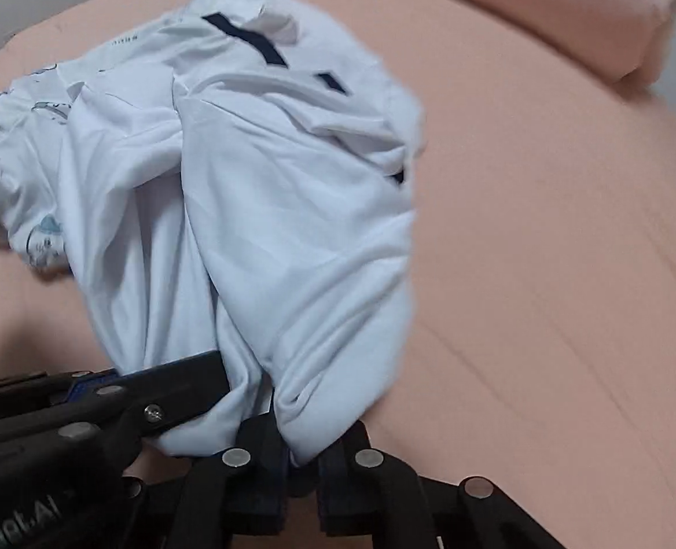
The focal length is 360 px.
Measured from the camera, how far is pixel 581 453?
0.480 ft

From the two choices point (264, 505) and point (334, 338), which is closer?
point (264, 505)

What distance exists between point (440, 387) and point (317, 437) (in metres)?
0.09

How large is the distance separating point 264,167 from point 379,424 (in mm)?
120

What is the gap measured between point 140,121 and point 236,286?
96mm

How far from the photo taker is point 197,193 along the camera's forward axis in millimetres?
128

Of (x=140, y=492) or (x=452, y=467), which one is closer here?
(x=140, y=492)

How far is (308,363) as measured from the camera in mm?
105

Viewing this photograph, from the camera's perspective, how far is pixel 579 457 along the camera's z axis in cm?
14.5

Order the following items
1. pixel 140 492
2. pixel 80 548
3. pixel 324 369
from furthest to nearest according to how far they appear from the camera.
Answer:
pixel 324 369, pixel 140 492, pixel 80 548

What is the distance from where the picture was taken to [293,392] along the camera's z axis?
0.331 ft

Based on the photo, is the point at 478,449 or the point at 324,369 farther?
the point at 478,449

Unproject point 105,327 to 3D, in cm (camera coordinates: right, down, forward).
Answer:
(-9.2, 2.0, 11.9)

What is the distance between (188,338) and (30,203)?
0.13m

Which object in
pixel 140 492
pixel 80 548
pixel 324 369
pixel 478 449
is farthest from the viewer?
pixel 478 449

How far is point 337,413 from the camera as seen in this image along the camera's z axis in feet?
0.32

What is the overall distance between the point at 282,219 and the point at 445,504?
0.10 meters

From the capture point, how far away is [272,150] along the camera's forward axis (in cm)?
13.6

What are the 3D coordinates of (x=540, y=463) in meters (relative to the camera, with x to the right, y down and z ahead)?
(0.109, 0.094, 0.144)

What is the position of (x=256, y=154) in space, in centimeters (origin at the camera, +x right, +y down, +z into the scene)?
(-3.1, -4.8, 13.4)

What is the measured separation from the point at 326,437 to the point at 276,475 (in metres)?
0.02

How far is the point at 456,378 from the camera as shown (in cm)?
16.3

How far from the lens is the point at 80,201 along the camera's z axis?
0.414ft
